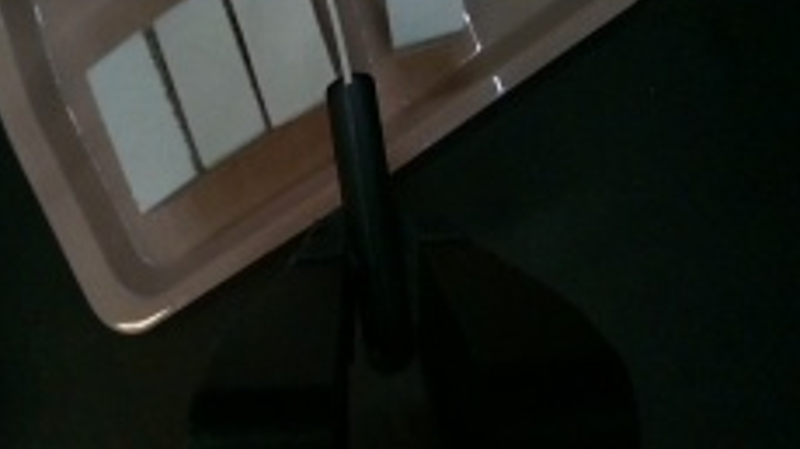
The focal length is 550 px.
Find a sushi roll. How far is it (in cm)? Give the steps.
Position in the image: (224, 57)
Opposite edges: (174, 87), (243, 63)
Apparent size = sqrt((243 - 174)**2 + (87 - 63)**2) = 73 px
Physical size ~ 2.0 cm
Distance = focal length * physical size / apparent size = 550 * 2.0 / 73 = 15.1 cm
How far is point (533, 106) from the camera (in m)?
0.169
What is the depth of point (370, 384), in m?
0.176
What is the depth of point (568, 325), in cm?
8.3
